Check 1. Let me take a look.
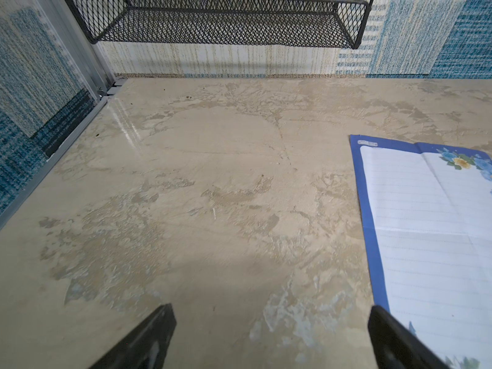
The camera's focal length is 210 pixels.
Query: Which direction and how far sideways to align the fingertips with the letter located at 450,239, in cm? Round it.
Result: 16 cm to the right
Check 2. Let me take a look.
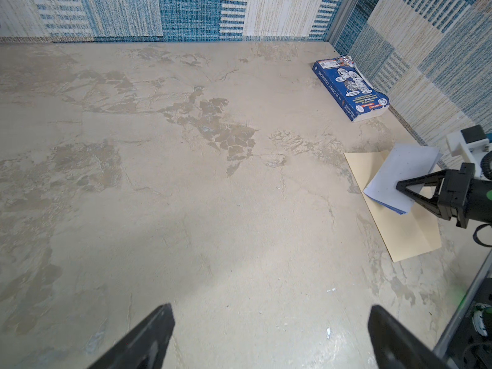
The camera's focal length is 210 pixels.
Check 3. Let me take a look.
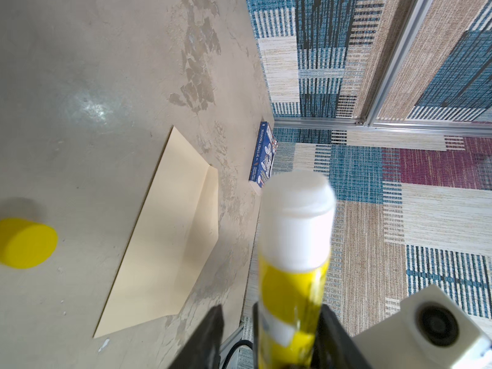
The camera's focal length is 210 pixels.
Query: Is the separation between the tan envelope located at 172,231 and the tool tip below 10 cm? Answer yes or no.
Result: no
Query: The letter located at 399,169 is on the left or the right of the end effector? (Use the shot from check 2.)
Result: right
